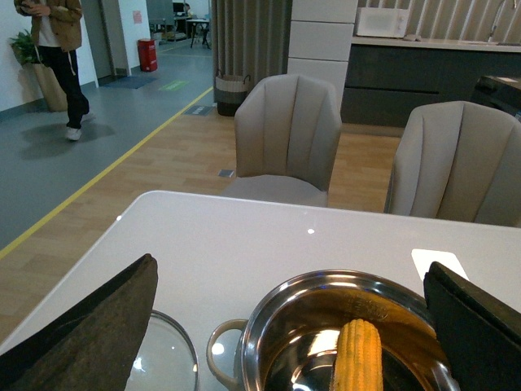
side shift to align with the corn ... Right: 94 mm
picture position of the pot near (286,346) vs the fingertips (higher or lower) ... Lower
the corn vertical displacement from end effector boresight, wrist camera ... Down: 229 mm
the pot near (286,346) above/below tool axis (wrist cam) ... Down: 272 mm
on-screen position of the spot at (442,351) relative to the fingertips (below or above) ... Below
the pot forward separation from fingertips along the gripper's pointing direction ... 168 mm
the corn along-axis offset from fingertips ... 136 mm
